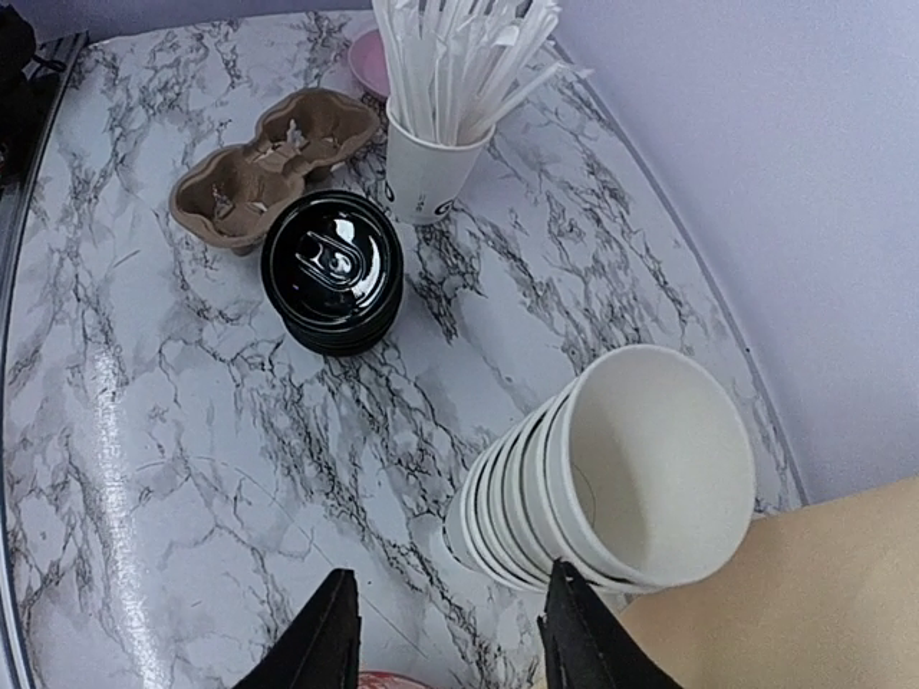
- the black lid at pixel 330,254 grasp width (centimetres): 9
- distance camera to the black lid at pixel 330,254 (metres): 0.31
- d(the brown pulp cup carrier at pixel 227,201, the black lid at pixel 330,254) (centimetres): 18
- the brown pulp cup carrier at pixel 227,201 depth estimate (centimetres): 41
